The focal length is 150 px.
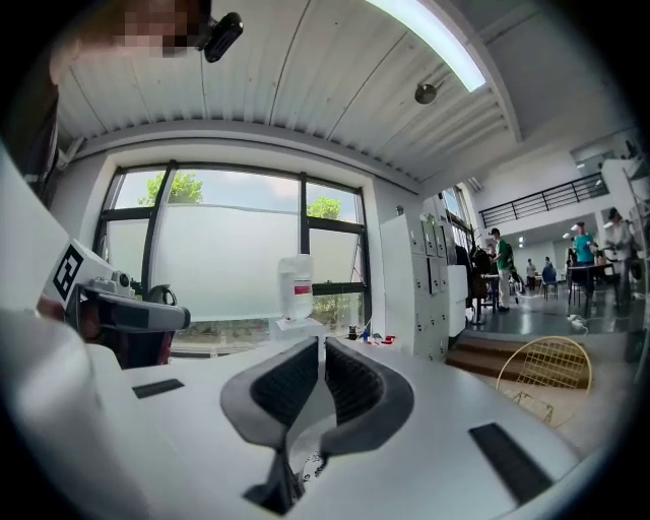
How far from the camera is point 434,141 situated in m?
1.425

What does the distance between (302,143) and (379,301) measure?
2.051 meters

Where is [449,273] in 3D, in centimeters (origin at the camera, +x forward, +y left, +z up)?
(171.2, -168.7, -15.9)

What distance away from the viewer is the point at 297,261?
1.055 m

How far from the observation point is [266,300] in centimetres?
152.9

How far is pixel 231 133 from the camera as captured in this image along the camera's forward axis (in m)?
1.167

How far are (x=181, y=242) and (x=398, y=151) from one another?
111.44 inches

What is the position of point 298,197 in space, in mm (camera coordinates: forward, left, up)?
(1797, 307, 792)

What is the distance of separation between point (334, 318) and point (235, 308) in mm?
1186

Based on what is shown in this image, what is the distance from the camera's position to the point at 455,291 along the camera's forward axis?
1.651 metres

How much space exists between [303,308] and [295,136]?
5.837ft

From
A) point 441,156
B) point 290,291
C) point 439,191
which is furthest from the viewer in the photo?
point 439,191

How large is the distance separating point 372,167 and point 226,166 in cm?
185.3

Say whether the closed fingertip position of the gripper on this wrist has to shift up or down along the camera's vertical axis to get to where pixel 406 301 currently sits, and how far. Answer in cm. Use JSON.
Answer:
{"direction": "down", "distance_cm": 35.0}

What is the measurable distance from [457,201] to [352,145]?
5105 mm

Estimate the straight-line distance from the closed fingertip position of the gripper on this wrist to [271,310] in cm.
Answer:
159.6

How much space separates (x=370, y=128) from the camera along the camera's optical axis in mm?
1398

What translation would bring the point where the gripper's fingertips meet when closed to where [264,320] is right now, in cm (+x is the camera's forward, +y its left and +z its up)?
(139.9, 60.8, -56.5)

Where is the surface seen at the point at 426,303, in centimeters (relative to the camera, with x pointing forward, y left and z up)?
(142.9, -109.6, -44.0)

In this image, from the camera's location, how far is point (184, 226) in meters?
1.242

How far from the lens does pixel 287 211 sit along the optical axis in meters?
1.726

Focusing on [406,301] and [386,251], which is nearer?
[406,301]

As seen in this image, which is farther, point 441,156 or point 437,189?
point 437,189

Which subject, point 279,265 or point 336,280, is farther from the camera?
point 336,280

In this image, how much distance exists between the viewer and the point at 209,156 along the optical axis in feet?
4.268

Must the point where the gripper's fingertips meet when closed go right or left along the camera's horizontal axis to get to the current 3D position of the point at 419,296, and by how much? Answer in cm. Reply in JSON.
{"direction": "right", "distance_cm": 99.7}

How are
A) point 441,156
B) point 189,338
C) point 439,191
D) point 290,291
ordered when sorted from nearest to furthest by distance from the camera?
point 290,291 < point 189,338 < point 441,156 < point 439,191
